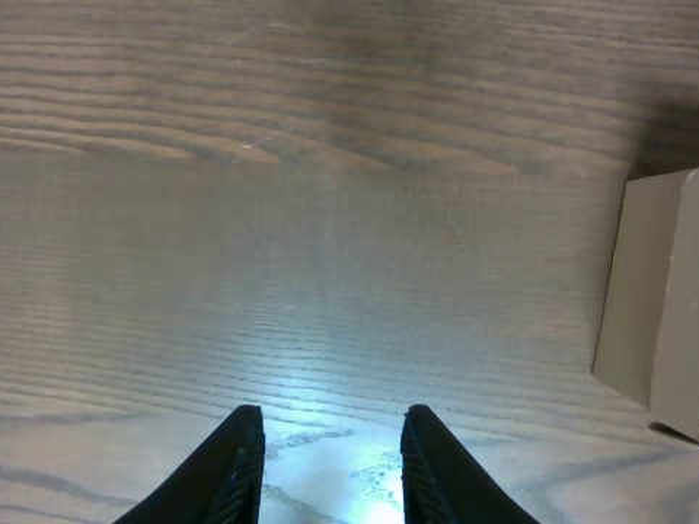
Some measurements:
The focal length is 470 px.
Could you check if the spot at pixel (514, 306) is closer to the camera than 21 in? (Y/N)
Y.
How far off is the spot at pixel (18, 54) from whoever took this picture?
32.1 cm.
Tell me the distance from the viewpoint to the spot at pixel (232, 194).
32.3 cm.
